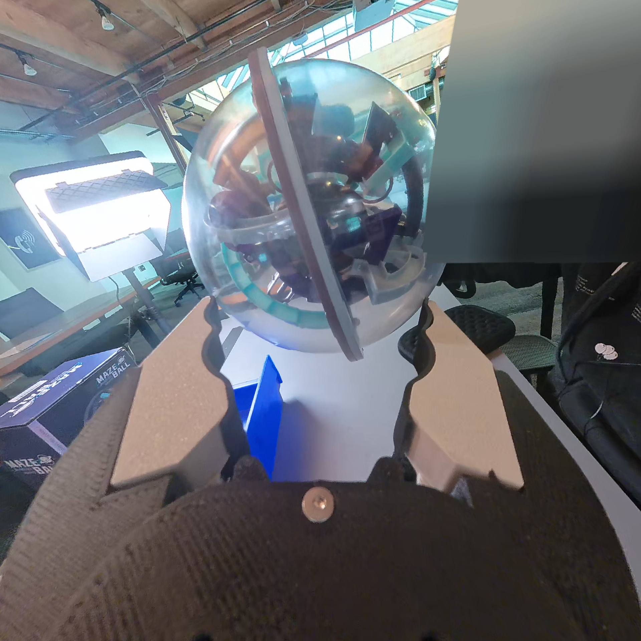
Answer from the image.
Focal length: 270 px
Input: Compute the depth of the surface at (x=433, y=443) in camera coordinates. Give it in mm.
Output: 65 millimeters.
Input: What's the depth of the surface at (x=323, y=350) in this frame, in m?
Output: 0.12 meters.
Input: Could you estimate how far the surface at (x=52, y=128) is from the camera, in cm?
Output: 448 centimeters.
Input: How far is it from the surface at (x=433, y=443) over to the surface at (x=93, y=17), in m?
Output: 5.54 meters.
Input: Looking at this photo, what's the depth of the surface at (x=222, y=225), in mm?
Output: 108 millimeters.
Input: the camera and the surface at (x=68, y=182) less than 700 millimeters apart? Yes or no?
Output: Yes.
